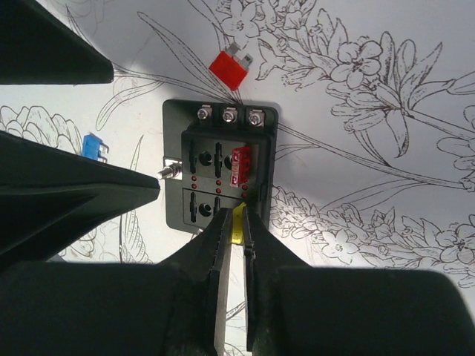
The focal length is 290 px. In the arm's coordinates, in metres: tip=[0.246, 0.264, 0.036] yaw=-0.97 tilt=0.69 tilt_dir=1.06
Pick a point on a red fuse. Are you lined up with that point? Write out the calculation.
Red fuse: at (226, 67)
Going straight down, the gripper lands at: (230, 213)
Gap right in the picture ≈ -0.010 m
Gap up in the picture ≈ 0.074 m
Picture right, in the arm's axes = (cos(yaw), sin(yaw)) = (cos(-0.97), sin(-0.97)) = (0.565, -0.825)
Picture up, in the arm's axes = (-sin(yaw), cos(yaw)) = (0.825, 0.565)
Move = gap right × picture right + gap up × picture up = -0.010 × (0.565, -0.825) + 0.074 × (0.825, 0.565) = (0.055, 0.050) m
New position = tip + move = (0.246, 0.264) + (0.055, 0.050) = (0.301, 0.314) m
Distance to move = √(0.055² + 0.050²) = 0.074 m
Lined up (within 0.02 m)? 0.074 ≥ 0.02, so no
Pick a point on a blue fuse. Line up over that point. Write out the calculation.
Blue fuse: at (94, 150)
Going straight down, the gripper lands at: (230, 213)
Gap right in the picture ≈ -0.115 m
Gap up in the picture ≈ 0.023 m
Picture right, in the arm's axes = (cos(yaw), sin(yaw)) = (cos(-0.97), sin(-0.97)) = (0.565, -0.825)
Picture up, in the arm's axes = (-sin(yaw), cos(yaw)) = (0.825, 0.565)
Move = gap right × picture right + gap up × picture up = -0.115 × (0.565, -0.825) + 0.023 × (0.825, 0.565) = (-0.046, 0.108) m
New position = tip + move = (0.246, 0.264) + (-0.046, 0.108) = (0.200, 0.372) m
Distance to move = √((-0.046)² + 0.108²) = 0.117 m
Lined up before the move (within 0.02 m)? 0.117 ≥ 0.02, so no
